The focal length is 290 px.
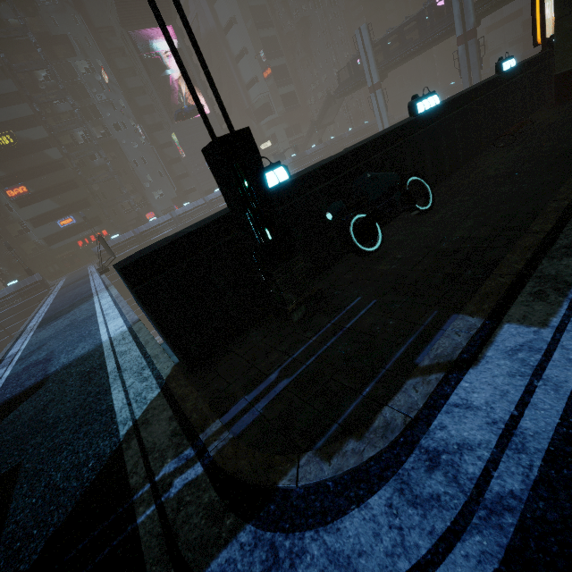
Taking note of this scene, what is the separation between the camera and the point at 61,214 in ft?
143

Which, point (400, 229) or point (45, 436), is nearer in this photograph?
point (45, 436)

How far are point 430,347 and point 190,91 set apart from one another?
14.2 feet

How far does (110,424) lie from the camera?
4363 mm

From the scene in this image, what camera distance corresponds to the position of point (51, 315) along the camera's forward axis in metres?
15.8

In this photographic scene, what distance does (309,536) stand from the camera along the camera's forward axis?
6.95 ft

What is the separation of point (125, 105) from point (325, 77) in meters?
54.0

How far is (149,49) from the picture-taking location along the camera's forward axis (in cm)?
6353

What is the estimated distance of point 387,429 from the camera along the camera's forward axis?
8.40 ft

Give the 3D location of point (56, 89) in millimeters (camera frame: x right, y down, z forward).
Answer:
(-35093, -30031, 43781)

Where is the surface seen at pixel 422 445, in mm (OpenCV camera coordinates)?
(1133, 1326, 2377)

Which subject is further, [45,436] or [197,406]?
[45,436]

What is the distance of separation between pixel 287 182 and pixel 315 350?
335cm

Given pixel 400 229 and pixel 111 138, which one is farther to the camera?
pixel 111 138

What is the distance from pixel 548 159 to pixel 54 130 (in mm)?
57729

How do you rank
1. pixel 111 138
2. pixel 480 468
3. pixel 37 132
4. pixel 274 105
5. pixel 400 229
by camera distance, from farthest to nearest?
pixel 274 105
pixel 111 138
pixel 37 132
pixel 400 229
pixel 480 468

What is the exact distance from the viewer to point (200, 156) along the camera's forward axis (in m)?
55.5

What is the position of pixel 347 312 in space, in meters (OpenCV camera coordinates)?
(0.96, 0.41, 4.50)

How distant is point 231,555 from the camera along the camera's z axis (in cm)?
220

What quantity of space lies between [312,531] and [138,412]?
3.31 metres

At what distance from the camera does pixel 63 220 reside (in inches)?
1710

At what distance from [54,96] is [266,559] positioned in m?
62.7

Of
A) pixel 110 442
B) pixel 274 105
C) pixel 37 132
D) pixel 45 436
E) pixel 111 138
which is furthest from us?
pixel 274 105
